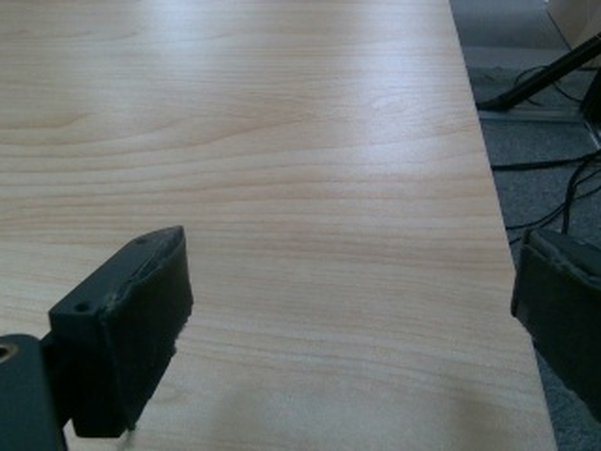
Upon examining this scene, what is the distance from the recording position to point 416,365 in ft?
0.39

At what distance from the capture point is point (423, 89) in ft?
0.72

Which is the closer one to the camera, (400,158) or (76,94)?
(400,158)

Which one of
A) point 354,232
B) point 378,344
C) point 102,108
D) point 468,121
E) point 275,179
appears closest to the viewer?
point 378,344

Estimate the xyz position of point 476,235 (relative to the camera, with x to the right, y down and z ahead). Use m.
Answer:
(0.065, 0.004, 0.149)

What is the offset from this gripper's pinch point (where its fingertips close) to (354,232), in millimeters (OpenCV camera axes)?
(6, -4, 42)

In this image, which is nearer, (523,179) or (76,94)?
(76,94)

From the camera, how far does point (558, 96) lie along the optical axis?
126.6cm

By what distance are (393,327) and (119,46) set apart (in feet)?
0.85

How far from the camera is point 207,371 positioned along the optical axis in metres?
0.12

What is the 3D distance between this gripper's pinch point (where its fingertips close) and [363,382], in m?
0.04

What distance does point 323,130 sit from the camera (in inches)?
7.82

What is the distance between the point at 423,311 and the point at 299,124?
0.371 feet

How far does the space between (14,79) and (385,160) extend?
0.23 meters

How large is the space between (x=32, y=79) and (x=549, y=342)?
29.2cm

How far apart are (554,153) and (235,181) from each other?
4.100 ft

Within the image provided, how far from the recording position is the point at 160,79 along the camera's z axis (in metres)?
0.24

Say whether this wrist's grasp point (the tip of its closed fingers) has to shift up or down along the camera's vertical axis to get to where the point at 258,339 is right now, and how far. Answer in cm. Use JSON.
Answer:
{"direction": "down", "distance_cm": 2.9}

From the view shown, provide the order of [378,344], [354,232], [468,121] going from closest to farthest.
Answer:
[378,344] → [354,232] → [468,121]

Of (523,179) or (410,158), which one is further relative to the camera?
(523,179)

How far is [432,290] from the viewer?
0.14 metres

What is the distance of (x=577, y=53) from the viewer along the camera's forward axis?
1.03 m

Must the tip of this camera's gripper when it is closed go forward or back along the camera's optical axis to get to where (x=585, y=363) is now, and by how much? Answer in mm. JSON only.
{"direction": "back", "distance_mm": 40}

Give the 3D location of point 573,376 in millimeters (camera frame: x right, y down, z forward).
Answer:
(52, 29, 75)

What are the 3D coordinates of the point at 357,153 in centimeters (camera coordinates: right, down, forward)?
(2.6, -3.3, 18.5)

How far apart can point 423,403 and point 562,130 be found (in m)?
1.39

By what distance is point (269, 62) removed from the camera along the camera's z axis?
24.8 cm
